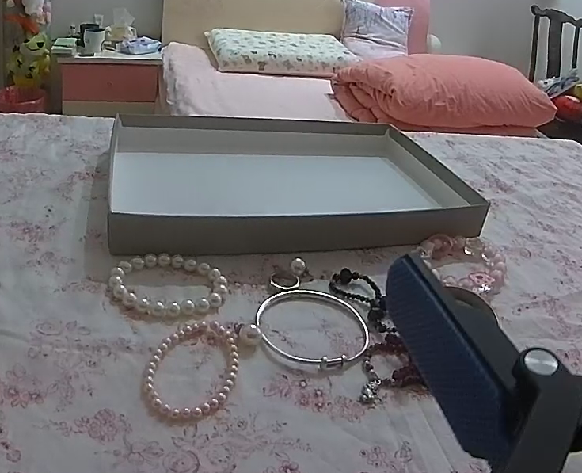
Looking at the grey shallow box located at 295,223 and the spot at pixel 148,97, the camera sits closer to the grey shallow box located at 295,223.
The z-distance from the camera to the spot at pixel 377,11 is 8 feet.
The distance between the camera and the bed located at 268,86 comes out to 6 feet.
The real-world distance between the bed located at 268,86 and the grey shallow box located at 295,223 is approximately 5 feet.
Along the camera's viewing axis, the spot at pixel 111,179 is 1 foot out.
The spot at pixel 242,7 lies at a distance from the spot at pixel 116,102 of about 3 feet.
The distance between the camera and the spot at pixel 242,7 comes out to 7 feet.
